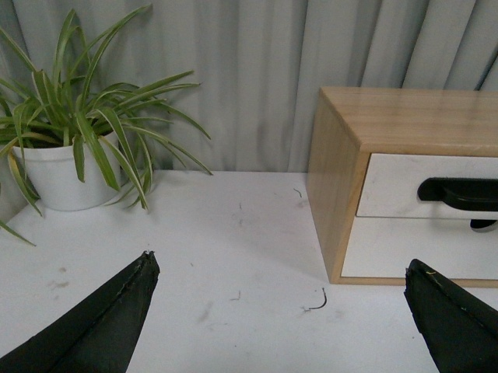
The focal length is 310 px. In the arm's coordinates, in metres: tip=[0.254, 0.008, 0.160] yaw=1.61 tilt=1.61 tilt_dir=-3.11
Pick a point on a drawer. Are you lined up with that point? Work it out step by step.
Drawer: at (389, 187)
Spot straight below the gripper: below the picture
Offset right in the picture: about 0.150 m
Offset up in the picture: about 0.222 m
Picture right, in the arm's axes = (cos(yaw), sin(yaw)) = (cos(1.61), sin(1.61)) = (-0.039, 0.999)
Picture up, in the arm's axes = (-sin(yaw), cos(yaw)) = (-0.999, -0.039)
Move = offset right * picture right + offset up * picture up = 0.150 * (-0.039, 0.999) + 0.222 * (-0.999, -0.039) = (-0.228, 0.141) m
Target = tip + move = (0.254, 0.008) + (-0.228, 0.141) = (0.026, 0.149) m
Length of the move = sqrt((-0.228)^2 + 0.141^2) = 0.268 m
Lined up (within 0.02 m)? 0.268 >= 0.02, so no
